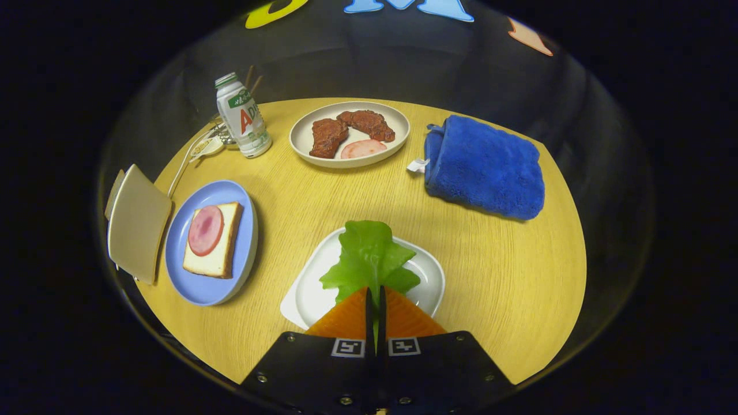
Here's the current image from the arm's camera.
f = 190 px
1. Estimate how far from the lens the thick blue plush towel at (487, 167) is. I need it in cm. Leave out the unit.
18.8
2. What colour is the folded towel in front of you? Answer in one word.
Blue
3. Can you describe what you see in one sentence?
My gripper is at a green lettuce leaf over a white dish on a wooden table, with a plate of bread topped with a pink slice, a dish of brown meat-like pieces, a bottle and a folded towel around it.
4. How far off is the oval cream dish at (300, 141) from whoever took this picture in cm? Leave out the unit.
28.6
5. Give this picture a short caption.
Gripper reaching for lettuce on a table
